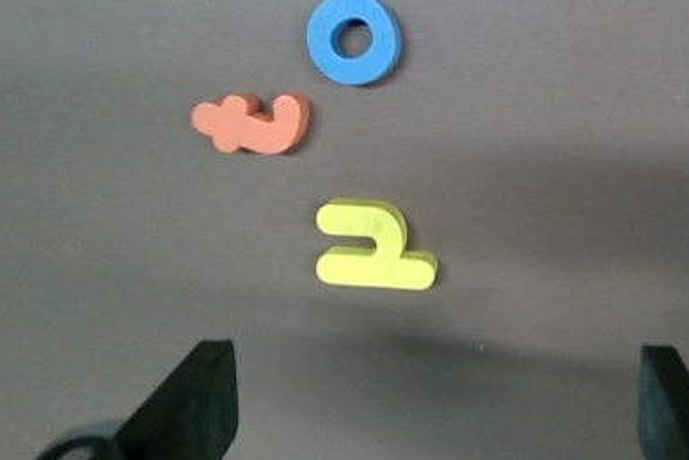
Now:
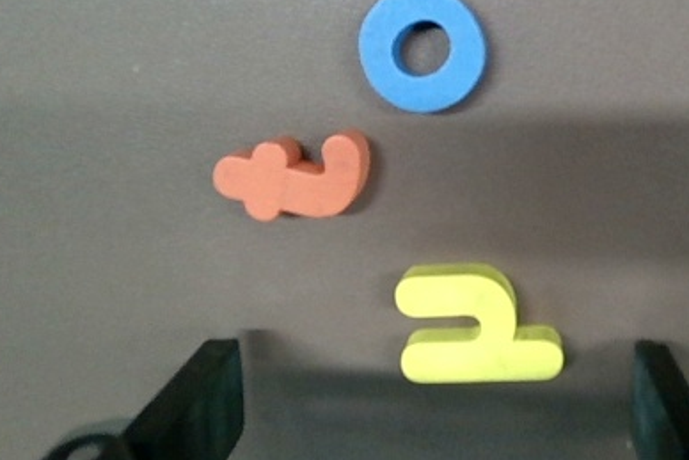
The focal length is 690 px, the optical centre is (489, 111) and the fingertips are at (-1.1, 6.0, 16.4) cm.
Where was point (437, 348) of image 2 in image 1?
[344, 259]
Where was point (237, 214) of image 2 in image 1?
[206, 146]
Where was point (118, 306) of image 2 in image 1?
[111, 208]
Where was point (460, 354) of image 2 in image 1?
[360, 265]
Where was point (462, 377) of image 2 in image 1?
[360, 282]
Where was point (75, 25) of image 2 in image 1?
out of view
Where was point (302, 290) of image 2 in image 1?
[250, 208]
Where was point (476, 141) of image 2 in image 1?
[388, 110]
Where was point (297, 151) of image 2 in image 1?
[255, 104]
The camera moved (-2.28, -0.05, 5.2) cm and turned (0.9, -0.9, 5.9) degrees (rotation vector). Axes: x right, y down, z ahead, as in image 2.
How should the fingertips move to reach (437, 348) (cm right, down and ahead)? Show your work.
In image 1: (344, 259)
Lens distortion: small
With the camera's turn undone = (344, 259) rotated by (-0.9, 0.9, -5.9) degrees = (371, 283)
Disparity in x = 371 - 437 = -66 px
Pixels from centre = 371 - 489 = -118 px
Depth = (focal length * move right - pixels from centre * move ahead) / disparity = (690 * (-2.28) - (-118) * 5.2) / (-66) = (-1573.2 - (-613.6)) / (-66) = -959.6 / (-66) = 14.5 cm
Right of the camera = (x - centre x) * depth / focal length = (437 - 489) * 14.5 / 690 = -1.1 cm
Down from the camera = (y - centre y) * depth / focal length = (348 - 111) * 14.5 / 690 = 5.0 cm
From the fingertips = (right, down, depth) - fingertips = (-1.1, 5.0, 14.5) - (-1.1, 6.0, 16.4) = (0.0, -1.0, -1.9) cm
Between the fingers? maybe
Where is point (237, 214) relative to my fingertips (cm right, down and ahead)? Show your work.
In image 1: (206, 146)
Lens distortion: small
With the camera's turn undone = (206, 146) rotated by (-0.9, 0.9, -5.9) degrees = (224, 185)
Disparity in y = 185 - 214 = -29 px
Pixels from centre = 185 - 111 = 74 px
Depth = (focal length * move down - pixels from centre * move ahead) / disparity = (690 * (-0.05) - 74 * 5.2) / (-29) = (-34.5 - 384.8) / (-29) = -419.3 / (-29) = 14.5 cm
Right of the camera = (x - centre x) * depth / focal length = (237 - 489) * 14.5 / 690 = -5.3 cm
Down from the camera = (y - centre y) * depth / focal length = (214 - 111) * 14.5 / 690 = 2.2 cm
From the fingertips = (right, down, depth) - fingertips = (-5.3, 2.2, 14.5) - (-1.1, 6.0, 16.4) = (-4.2, -3.8, -1.9) cm
Between the fingers? no
